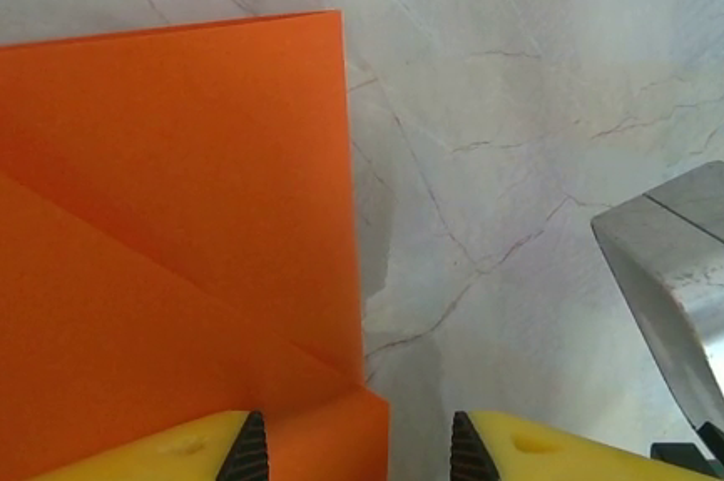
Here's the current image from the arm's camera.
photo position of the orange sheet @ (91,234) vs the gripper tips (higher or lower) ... higher
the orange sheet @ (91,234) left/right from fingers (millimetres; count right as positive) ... -29
